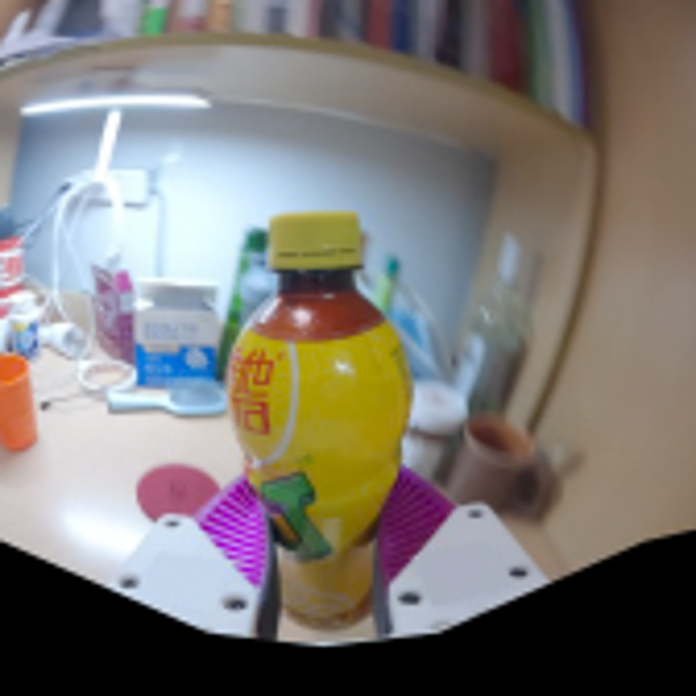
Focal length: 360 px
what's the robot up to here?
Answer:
Gripping a drink bottle on a desk
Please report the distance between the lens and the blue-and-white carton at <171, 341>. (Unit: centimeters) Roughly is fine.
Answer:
Around 48 cm.
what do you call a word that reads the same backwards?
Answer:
a palindrome
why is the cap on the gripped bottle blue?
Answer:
It isn't blue, the cap on that bottle is yellow.
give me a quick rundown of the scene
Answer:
A gripper with purple ribbed fingers is around a bottle on a pale desk. Behind it are a lit white lamp, a blue-and-white container, some cups and a few other bottles. A shelf of books runs along the top.
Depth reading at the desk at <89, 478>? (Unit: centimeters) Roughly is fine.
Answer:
Around 30 cm.
